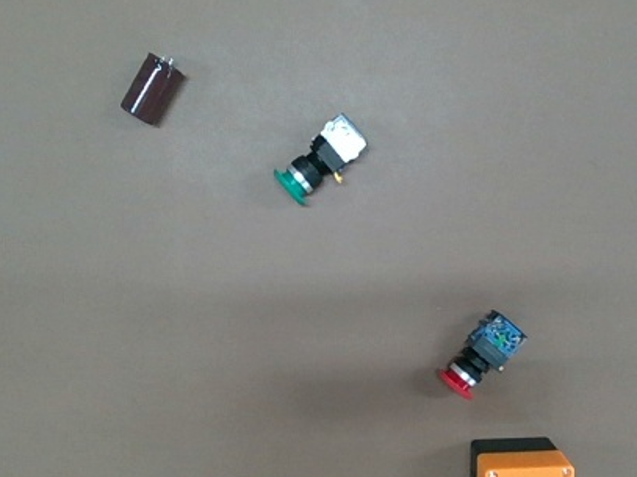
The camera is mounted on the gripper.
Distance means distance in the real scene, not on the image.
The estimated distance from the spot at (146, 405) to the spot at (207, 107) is 279 mm.
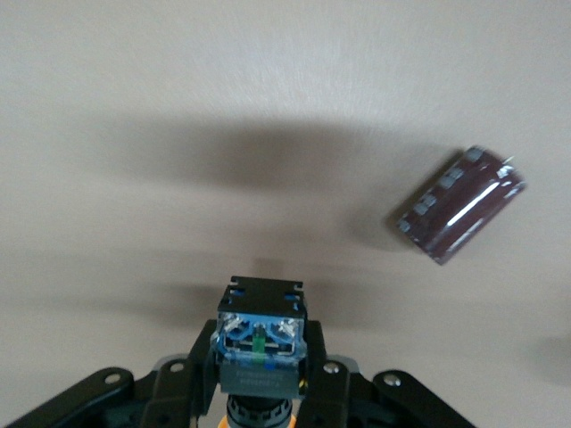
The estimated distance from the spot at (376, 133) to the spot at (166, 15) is 112 mm.
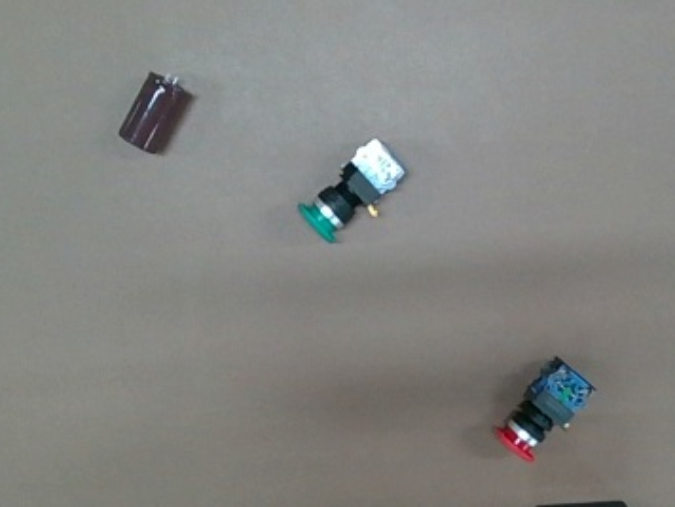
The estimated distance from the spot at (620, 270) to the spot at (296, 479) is 306 mm.
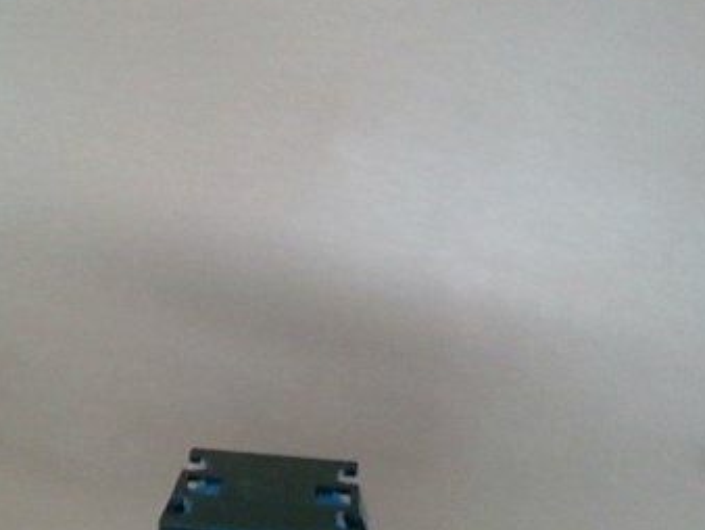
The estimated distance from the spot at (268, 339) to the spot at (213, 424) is 57 mm.
